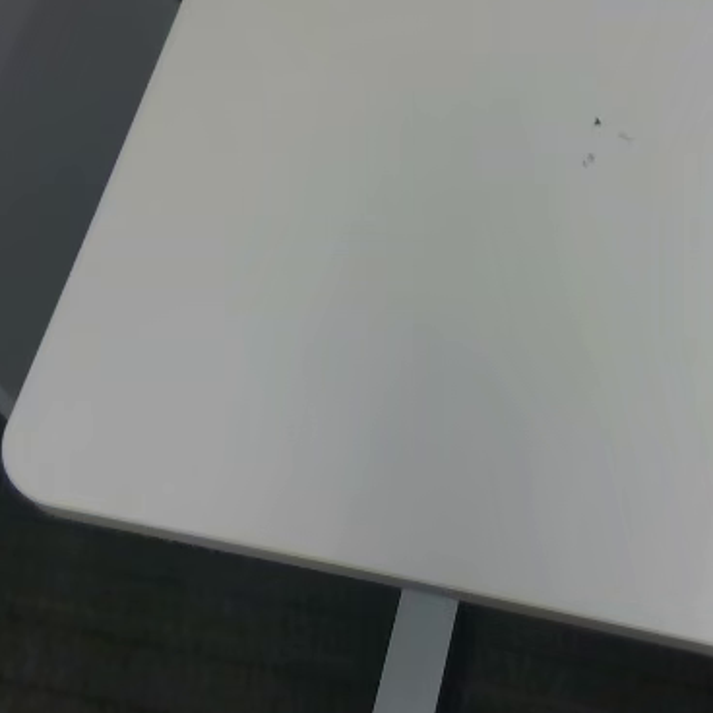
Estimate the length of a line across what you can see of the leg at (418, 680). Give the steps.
True span ≈ 6.5 cm
Edges: (383, 673), (438, 685)
Apparent span = √((438 − 383)² + (685 − 673)²) = 56 px
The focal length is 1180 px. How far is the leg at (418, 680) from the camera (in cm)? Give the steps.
Distance = focal length × true span / apparent span = 1180 × 6.5 / 56 = 137.0 cm
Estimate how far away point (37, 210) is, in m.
0.982
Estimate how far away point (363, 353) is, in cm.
52.2
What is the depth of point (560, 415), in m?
0.508
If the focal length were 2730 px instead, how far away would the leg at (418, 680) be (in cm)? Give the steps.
Distance = focal length × true span / apparent span = 2730 × 6.5 / 56 = 316.9 cm
